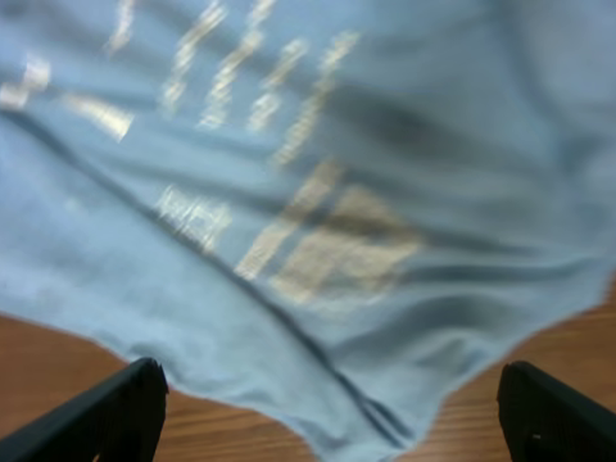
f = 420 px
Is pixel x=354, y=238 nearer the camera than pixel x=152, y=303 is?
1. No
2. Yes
2
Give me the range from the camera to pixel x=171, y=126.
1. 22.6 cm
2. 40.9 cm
1
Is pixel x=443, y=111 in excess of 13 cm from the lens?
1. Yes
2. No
1
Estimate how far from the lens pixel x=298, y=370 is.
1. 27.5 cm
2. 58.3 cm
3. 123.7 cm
1
